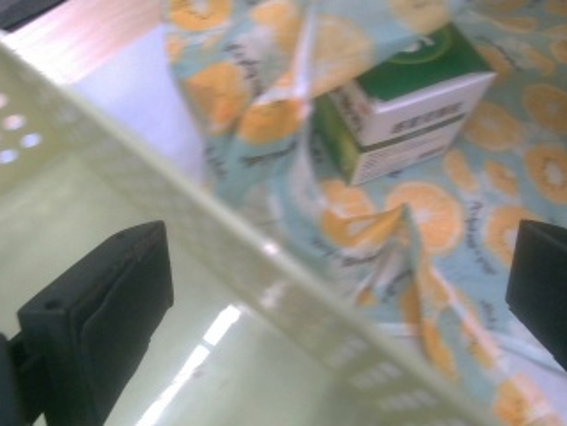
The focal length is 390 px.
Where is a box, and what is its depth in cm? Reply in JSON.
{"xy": [408, 107], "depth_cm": 19.5}
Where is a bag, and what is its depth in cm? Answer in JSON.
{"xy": [546, 167], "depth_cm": 27.0}
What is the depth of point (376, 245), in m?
0.22
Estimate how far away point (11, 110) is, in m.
0.20
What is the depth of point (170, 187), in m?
0.16
